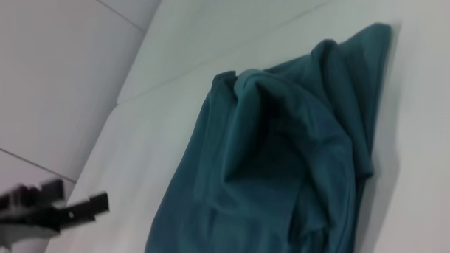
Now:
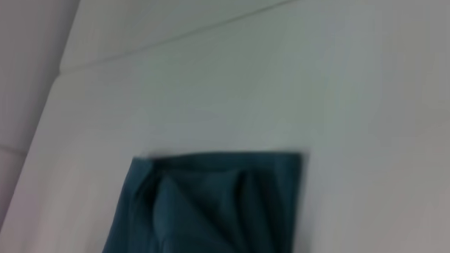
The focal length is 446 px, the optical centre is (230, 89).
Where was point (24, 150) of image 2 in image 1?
[76, 178]
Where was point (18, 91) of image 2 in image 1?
[77, 120]
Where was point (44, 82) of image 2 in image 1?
[102, 115]
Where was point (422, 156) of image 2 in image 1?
[446, 115]
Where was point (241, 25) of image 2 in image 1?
[278, 33]
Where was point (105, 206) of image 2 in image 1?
[138, 215]
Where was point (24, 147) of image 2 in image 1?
[77, 175]
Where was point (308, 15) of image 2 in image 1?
[340, 11]
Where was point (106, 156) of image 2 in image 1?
[146, 169]
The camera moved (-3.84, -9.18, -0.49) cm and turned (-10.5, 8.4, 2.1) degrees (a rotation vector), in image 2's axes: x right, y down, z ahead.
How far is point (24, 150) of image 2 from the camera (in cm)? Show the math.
In image 1: (76, 178)
Lens distortion: small
With the camera's turn undone = (76, 178) rotated by (10.5, -8.4, -2.1) degrees = (5, 105)
Disparity in y = 105 - 150 = -45 px
Pixels from centre = 105 - 89 = 16 px
Depth = (focal length · move down - pixels from centre · move ahead) / disparity = (446 · (-9.18) - 16 · (-0.49)) / (-45) = (-4094.28 - (-7.84)) / (-45) = -4086.44 / (-45) = 90.8 cm
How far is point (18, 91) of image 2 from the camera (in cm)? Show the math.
In image 1: (77, 120)
Lens distortion: small
With the camera's turn undone = (77, 120) rotated by (10.5, -8.4, -2.1) degrees = (-1, 44)
Disparity in y = 44 - 91 = -47 px
Pixels from centre = 44 - 89 = -45 px
Depth = (focal length · move down - pixels from centre · move ahead) / disparity = (446 · (-9.18) - (-45) · (-0.49)) / (-47) = (-4094.28 - 22.05) / (-47) = -4116.33 / (-47) = 87.6 cm
